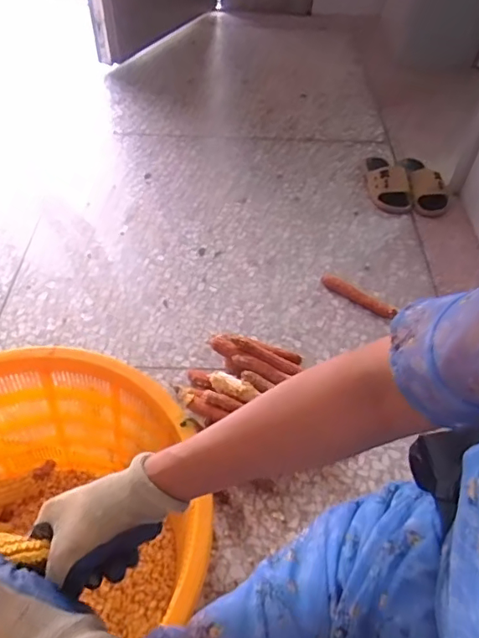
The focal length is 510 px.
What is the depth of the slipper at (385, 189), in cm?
156.7
